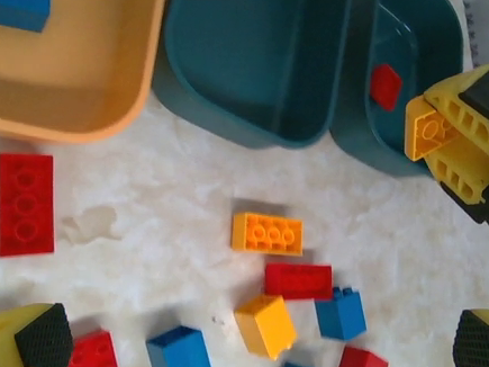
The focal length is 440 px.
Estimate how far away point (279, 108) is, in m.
0.438
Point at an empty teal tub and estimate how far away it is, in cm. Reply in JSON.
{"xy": [244, 28], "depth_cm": 43.0}
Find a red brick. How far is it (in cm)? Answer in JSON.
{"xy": [385, 87], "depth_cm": 51.1}
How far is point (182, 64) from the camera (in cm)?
38.1
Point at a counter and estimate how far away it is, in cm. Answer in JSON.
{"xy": [154, 197], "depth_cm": 35.0}
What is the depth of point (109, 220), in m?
0.326
